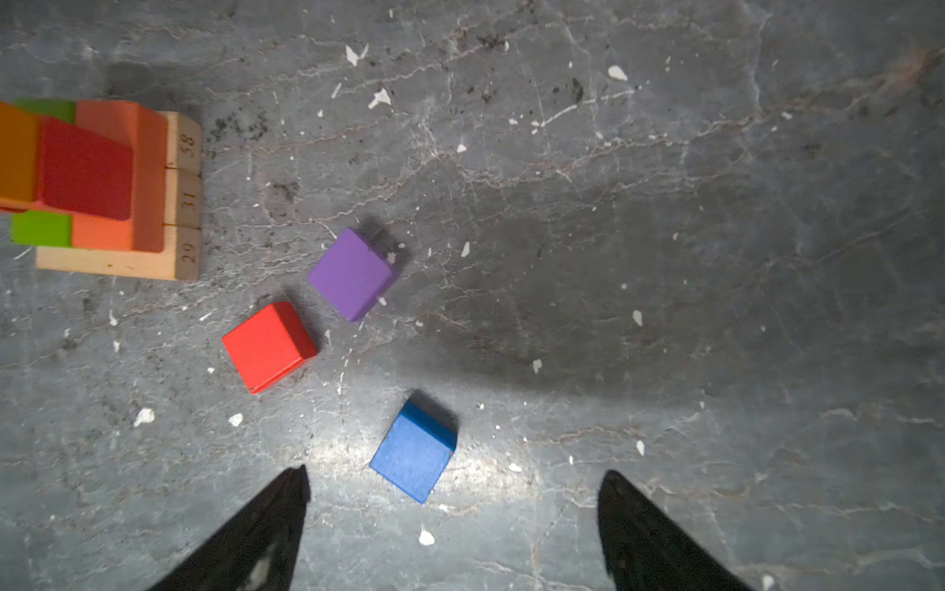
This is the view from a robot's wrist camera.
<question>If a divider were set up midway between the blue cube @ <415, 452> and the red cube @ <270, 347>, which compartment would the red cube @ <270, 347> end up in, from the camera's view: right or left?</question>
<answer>Left</answer>
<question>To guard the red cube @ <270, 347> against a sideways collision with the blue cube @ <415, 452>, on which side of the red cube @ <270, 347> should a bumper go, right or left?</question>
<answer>Right</answer>
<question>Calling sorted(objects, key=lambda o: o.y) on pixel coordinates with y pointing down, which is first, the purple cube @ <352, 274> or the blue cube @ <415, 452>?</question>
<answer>The purple cube</answer>
